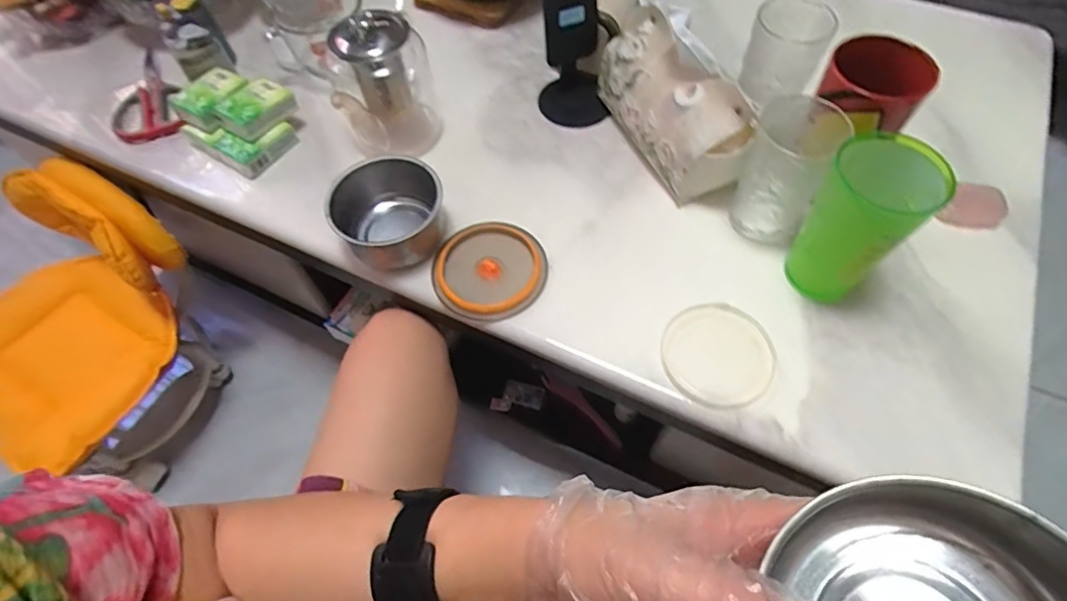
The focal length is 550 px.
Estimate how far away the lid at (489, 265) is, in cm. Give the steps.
Opposite edges: (430, 272), (548, 271)
True size ≈ 11.8 cm
Size in the image = √((548 − 430)² + (272 − 271)²) = 118 px
Distance = focal length × true size / size in the image = 550 × 11.8 / 118 = 55.0 cm
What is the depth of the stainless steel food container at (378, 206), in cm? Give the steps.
Opposite edges: (325, 213), (445, 213)
True size ≈ 12.3 cm
Size in the image = 445 − 325 = 120 px
Distance = focal length × true size / size in the image = 550 × 12.3 / 120 = 56.4 cm
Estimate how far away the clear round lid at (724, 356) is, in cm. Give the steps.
Opposite edges: (659, 356), (775, 356)
True size ≈ 10.5 cm
Size in the image = 775 − 659 = 116 px
Distance = focal length × true size / size in the image = 550 × 10.5 / 116 = 49.8 cm
